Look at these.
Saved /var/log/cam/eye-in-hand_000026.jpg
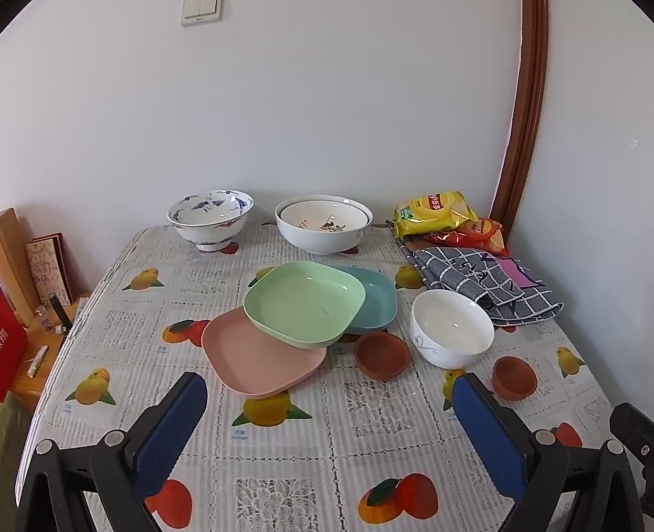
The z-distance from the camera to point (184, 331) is 381 mm.
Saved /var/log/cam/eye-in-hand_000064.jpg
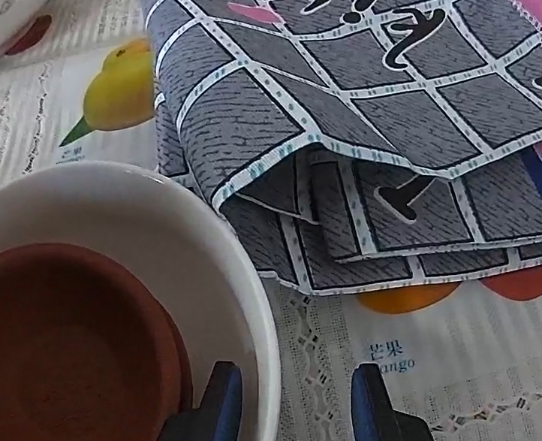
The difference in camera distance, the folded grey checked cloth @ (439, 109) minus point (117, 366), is 43 mm.
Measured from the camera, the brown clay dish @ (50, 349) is 119 mm away.
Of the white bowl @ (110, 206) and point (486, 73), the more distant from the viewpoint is point (486, 73).
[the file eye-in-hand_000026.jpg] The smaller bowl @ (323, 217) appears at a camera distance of 661 mm.
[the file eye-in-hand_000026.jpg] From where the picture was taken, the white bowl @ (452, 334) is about 387 mm away.
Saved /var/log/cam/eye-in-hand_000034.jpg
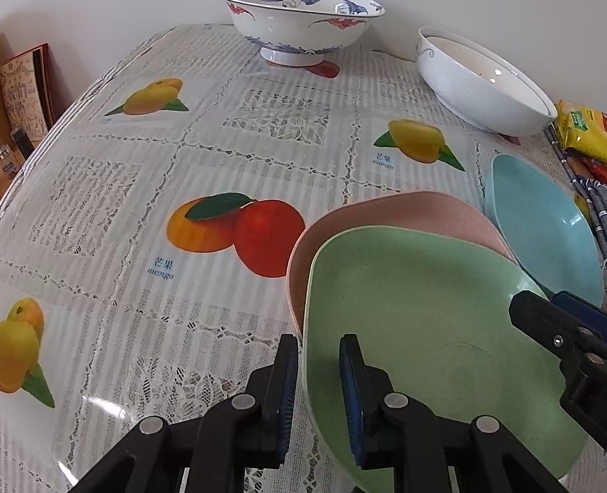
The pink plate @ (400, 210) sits 171 mm from the camera.
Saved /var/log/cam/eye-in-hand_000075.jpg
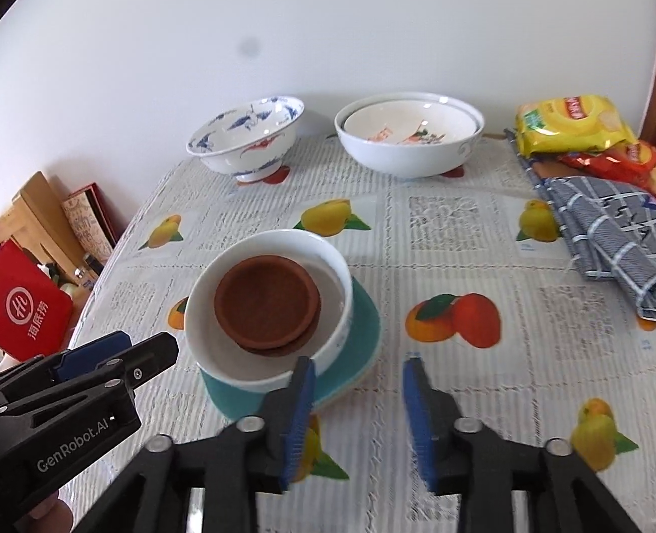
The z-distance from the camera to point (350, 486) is 174 mm.
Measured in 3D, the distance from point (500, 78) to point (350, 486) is 576 mm.
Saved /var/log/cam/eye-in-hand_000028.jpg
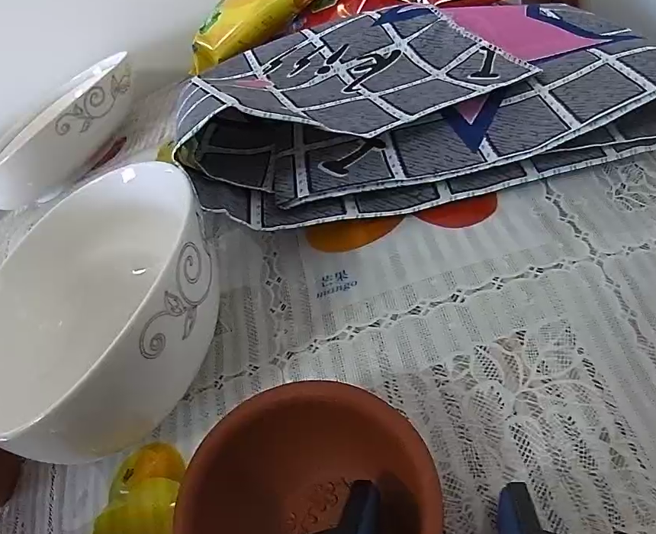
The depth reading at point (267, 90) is 251 mm.
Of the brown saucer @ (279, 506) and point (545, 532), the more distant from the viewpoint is the brown saucer @ (279, 506).
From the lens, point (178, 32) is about 474 mm away.
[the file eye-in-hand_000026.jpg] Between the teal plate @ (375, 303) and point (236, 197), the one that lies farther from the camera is point (236, 197).
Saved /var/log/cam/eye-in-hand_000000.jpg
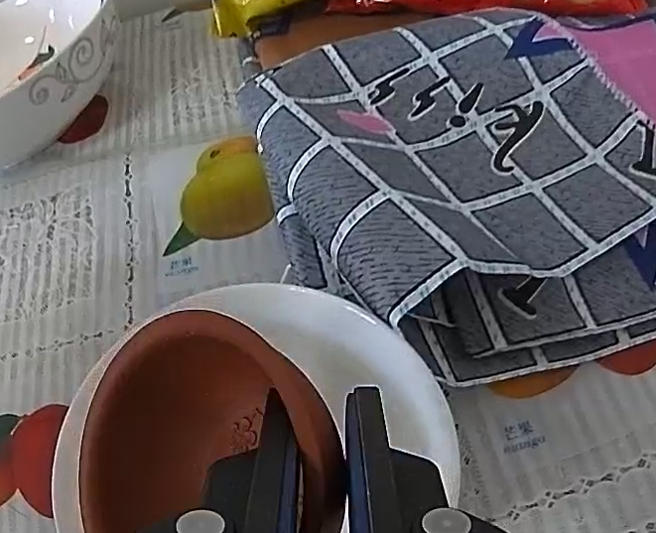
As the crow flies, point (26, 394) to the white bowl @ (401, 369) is 181 mm.
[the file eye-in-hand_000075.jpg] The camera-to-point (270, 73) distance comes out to 442 mm.
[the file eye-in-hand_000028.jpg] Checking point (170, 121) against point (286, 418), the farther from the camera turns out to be point (170, 121).
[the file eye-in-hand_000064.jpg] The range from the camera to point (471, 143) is 150 mm.
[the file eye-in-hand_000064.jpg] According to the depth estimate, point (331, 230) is 145 mm from the camera.
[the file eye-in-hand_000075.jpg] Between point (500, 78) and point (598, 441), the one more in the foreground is point (598, 441).
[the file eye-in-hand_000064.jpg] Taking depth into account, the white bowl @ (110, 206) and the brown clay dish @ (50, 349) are 45 mm apart.
